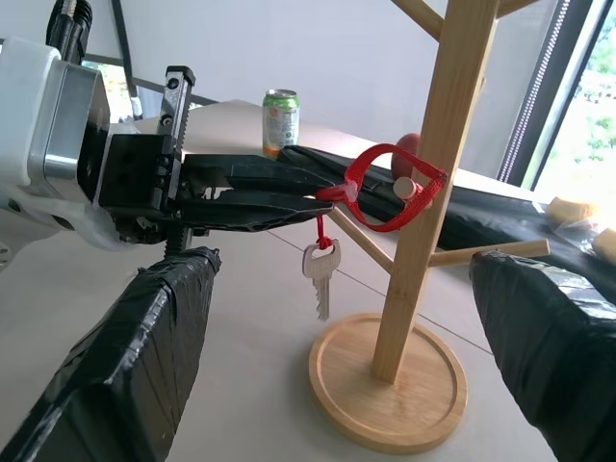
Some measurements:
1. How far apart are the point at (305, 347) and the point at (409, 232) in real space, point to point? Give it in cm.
It comes to 16.0 cm.
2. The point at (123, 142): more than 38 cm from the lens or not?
No
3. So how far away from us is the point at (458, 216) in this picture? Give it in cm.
47.3 cm.
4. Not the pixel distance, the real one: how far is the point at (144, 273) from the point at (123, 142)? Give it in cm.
Straight line: 11.4 cm.
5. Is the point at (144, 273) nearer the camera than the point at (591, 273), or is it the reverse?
The point at (144, 273), it seems.
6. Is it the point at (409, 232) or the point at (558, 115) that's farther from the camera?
The farther one is the point at (558, 115).
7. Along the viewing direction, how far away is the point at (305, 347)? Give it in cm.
Its depth is about 33.4 cm.
